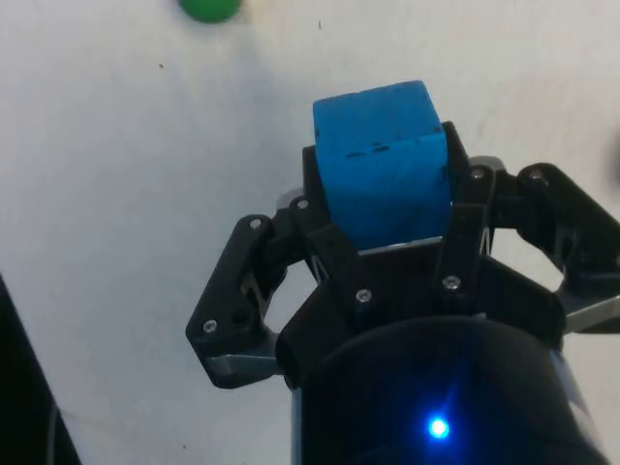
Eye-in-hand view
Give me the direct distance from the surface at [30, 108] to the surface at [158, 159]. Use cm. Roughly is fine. 10 cm
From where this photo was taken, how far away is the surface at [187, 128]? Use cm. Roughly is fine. 43 cm
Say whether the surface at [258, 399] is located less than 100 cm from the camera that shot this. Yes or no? yes
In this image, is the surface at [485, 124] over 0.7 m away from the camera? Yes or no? no
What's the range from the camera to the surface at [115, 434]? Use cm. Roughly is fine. 63 cm
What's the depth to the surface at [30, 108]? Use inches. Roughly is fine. 17 in
